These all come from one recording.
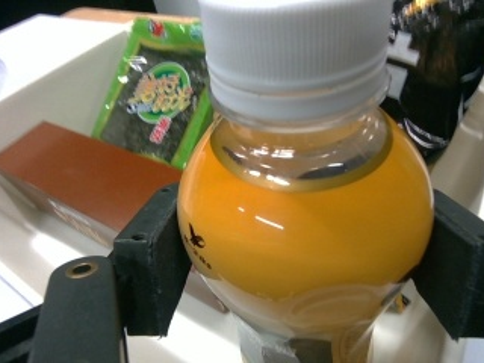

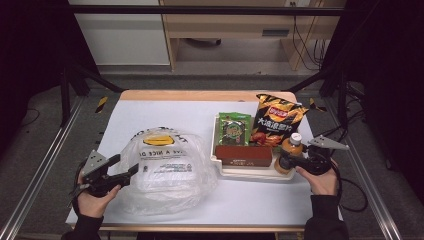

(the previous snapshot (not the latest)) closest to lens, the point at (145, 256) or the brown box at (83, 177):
The point at (145, 256).
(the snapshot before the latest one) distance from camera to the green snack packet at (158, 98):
26 cm.
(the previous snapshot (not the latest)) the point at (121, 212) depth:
18 cm.
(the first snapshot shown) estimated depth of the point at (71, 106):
27 cm.
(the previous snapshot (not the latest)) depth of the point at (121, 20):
55 cm.
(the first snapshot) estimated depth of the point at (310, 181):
6 cm.
